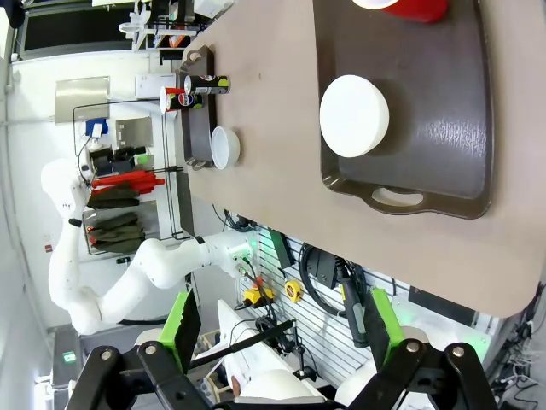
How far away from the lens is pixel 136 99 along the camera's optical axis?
12.112ft

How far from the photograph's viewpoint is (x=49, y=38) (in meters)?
2.85

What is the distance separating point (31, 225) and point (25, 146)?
3.575 feet

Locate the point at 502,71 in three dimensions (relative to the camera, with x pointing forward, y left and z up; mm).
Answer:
(252, -257, 158)

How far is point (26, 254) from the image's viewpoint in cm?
335.3

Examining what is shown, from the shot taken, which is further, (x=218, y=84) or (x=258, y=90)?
(x=218, y=84)

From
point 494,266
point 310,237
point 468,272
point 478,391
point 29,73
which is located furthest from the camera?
point 29,73

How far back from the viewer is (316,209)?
58.2 cm

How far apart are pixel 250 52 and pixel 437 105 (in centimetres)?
49.7

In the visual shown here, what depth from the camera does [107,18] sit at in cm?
317.0

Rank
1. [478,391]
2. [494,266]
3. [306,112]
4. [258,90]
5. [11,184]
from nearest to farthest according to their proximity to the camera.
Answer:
[478,391]
[494,266]
[306,112]
[258,90]
[11,184]

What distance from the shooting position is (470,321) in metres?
0.46

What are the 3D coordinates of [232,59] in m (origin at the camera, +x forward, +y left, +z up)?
(0.755, 0.111, 0.409)

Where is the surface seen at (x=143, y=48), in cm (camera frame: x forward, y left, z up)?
(320.6, 160.3, 201.7)

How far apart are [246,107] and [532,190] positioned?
0.64m

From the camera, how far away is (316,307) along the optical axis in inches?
34.47

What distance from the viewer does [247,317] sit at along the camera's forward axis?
1.23m

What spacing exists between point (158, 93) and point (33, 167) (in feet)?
6.58

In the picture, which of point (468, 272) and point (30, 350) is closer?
point (468, 272)

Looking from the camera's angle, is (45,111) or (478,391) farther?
(45,111)

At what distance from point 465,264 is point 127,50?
4453 mm

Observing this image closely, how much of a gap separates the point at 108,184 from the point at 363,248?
12.104ft

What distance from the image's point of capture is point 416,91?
354mm
